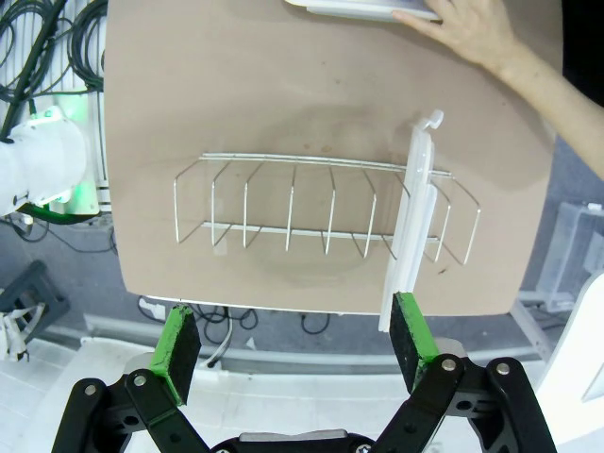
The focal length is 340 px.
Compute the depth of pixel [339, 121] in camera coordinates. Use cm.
37.9 cm
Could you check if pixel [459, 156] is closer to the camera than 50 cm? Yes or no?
Yes
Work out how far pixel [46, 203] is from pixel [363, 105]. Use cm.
61.5 cm
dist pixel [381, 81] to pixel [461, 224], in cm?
20.2 cm
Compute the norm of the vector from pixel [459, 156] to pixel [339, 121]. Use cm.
15.1 cm
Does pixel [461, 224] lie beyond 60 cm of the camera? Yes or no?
No
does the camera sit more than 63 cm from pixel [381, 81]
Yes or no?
No
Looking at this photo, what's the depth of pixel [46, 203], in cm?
54.4 cm
